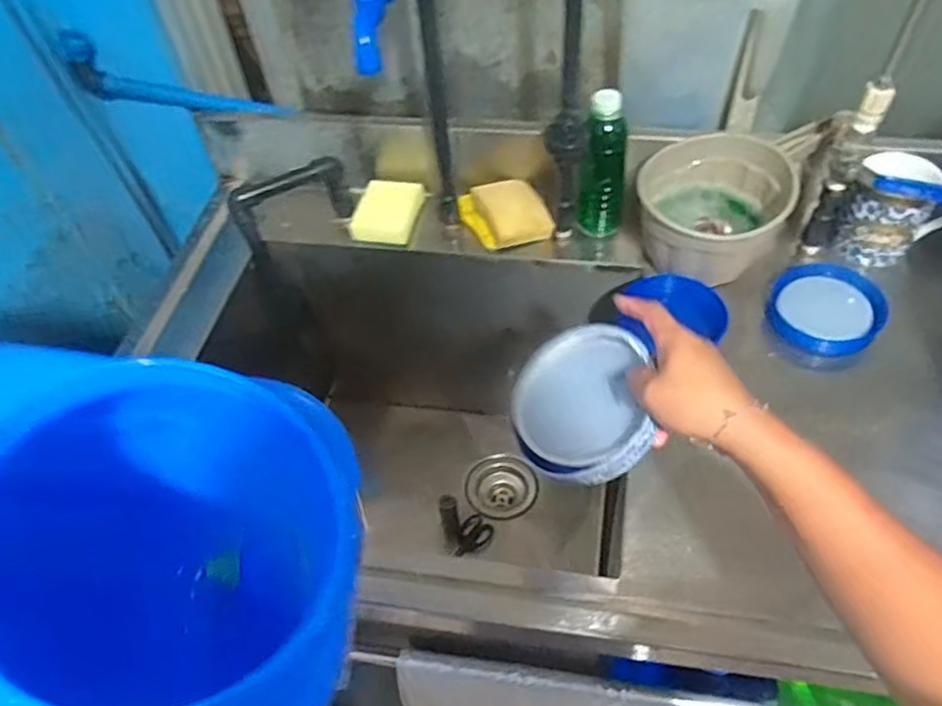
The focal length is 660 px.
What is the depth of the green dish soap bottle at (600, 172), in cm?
81.7
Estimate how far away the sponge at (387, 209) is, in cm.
89.9
